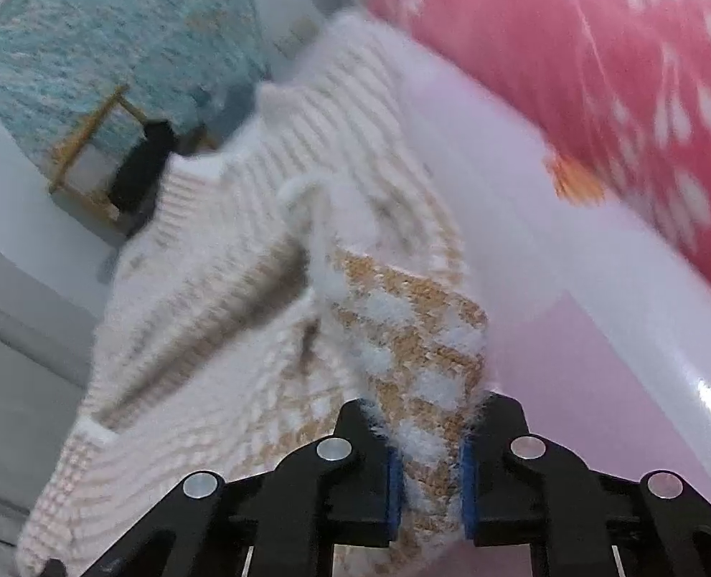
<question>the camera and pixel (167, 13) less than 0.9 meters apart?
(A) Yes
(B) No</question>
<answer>B</answer>
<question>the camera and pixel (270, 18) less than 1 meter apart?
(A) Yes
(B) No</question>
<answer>B</answer>
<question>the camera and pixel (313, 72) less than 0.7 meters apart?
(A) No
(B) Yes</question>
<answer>B</answer>
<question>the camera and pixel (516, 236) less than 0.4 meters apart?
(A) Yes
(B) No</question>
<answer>A</answer>
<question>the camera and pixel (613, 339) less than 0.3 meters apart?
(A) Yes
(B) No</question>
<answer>A</answer>
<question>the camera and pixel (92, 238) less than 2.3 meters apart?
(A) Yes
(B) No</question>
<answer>A</answer>
